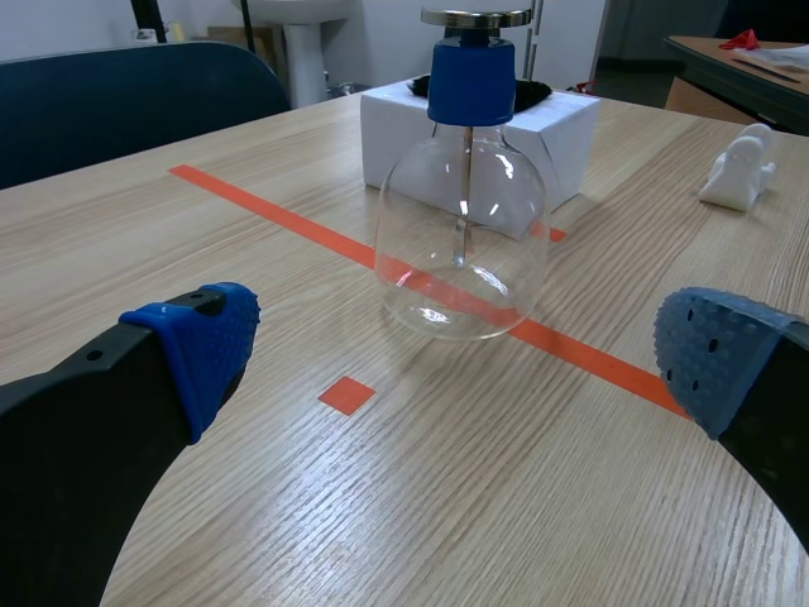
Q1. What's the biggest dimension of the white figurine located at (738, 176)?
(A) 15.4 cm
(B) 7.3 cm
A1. (B)

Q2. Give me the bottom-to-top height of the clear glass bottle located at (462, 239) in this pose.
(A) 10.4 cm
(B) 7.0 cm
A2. (A)

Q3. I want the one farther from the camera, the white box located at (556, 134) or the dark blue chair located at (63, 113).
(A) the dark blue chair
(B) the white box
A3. (A)

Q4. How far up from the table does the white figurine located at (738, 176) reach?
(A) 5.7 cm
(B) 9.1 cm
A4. (A)

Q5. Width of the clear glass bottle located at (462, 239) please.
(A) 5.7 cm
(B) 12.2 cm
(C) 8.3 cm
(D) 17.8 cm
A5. (C)

